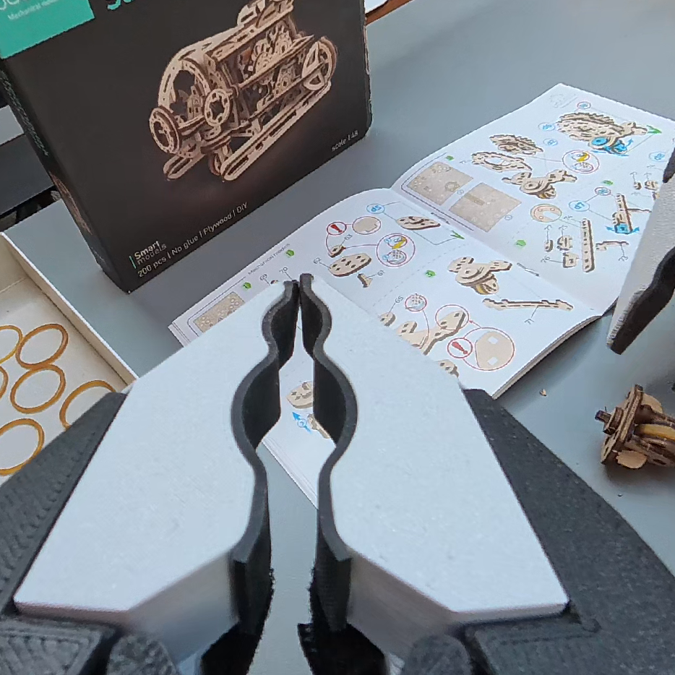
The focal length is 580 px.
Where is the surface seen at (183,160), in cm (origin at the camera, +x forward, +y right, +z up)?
(29.4, -8.1, 9.1)

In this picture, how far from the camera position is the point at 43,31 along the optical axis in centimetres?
21.8

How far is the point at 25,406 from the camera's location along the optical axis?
0.27 m

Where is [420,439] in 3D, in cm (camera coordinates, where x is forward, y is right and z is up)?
(8.8, 1.2, -1.5)

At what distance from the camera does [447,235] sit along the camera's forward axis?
0.31 meters

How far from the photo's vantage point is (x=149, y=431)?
0.285 ft

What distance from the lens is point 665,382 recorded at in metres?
0.24

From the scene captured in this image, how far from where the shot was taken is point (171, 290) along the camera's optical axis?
0.31 m

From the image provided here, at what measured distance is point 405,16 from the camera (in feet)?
1.63

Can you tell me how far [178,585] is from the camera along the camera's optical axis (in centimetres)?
6.6

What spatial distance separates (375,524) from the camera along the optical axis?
0.07 meters
